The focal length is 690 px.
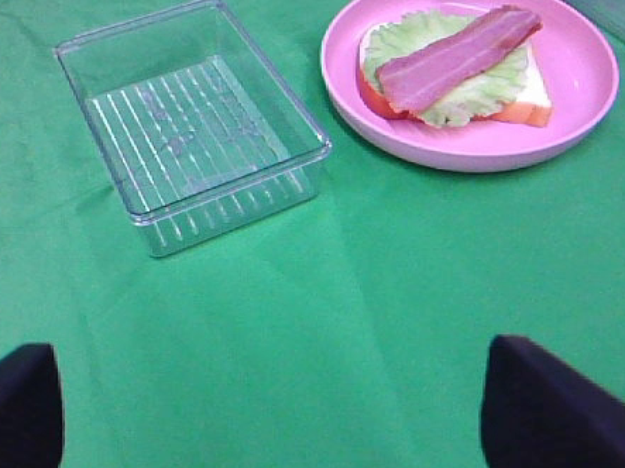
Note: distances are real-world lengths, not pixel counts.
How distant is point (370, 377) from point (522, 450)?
28.6 cm

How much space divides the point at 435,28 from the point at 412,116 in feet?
0.27

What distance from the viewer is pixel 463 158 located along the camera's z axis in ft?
1.51

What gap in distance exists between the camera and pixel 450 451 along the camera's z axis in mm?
367

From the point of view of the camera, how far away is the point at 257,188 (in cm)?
43.7

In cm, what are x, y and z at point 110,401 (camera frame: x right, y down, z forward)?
(-11.0, 9.1, 38.0)

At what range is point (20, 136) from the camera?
50.6 cm

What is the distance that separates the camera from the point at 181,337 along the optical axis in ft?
1.33

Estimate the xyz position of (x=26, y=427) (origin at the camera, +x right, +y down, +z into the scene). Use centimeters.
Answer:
(-4.2, 2.9, 10.3)

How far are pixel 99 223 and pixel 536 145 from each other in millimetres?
304

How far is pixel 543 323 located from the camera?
1.357 ft

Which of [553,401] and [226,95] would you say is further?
[226,95]

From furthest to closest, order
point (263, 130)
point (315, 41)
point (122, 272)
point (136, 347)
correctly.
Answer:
point (315, 41) > point (263, 130) > point (122, 272) > point (136, 347)

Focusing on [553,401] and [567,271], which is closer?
[553,401]

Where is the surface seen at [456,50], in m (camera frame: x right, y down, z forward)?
(0.105, -0.134, 0.512)

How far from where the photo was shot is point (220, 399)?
15.04 inches

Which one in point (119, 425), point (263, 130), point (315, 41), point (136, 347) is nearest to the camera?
point (119, 425)

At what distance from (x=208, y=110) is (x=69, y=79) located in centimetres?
10.2

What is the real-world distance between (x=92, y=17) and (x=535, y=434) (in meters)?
0.58

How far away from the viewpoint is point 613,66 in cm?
50.9

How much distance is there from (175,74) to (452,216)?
0.814ft

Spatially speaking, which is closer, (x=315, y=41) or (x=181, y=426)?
(x=181, y=426)

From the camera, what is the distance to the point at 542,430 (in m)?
0.10
